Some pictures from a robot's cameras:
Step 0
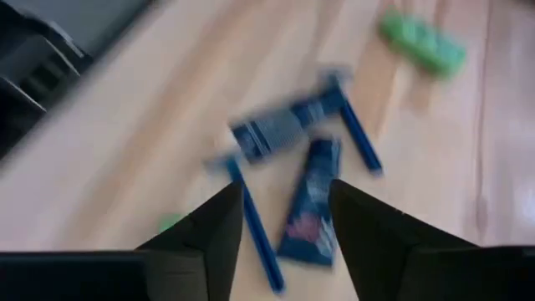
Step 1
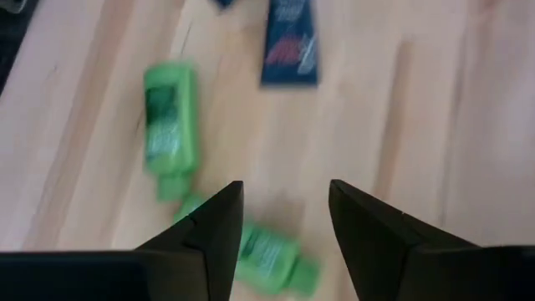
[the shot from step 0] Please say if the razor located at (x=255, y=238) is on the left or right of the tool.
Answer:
left
